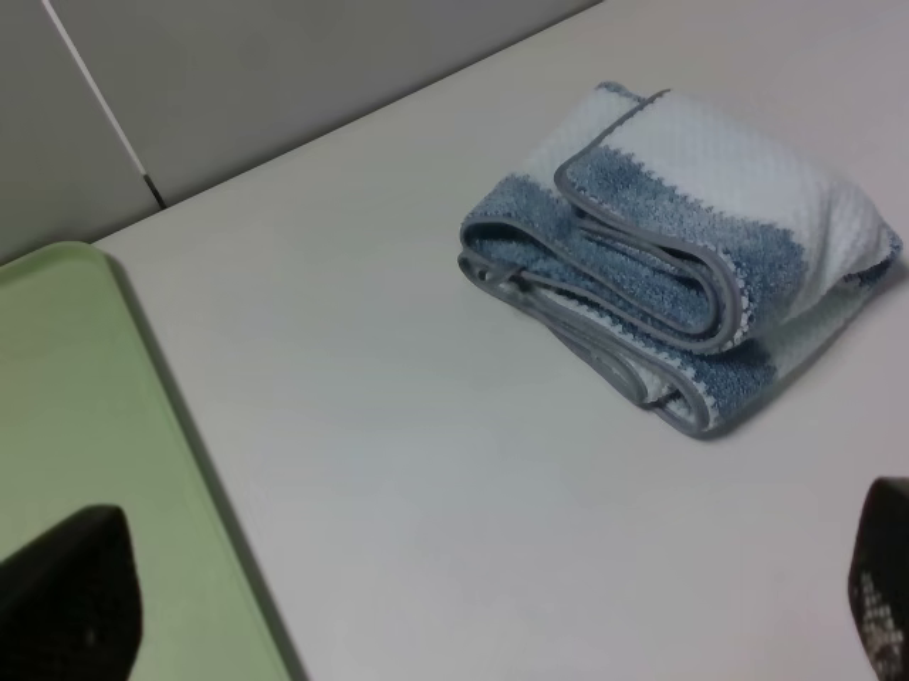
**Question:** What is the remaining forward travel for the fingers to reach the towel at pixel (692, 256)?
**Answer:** 31.8 cm

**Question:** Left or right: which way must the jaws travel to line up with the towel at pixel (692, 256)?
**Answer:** Right

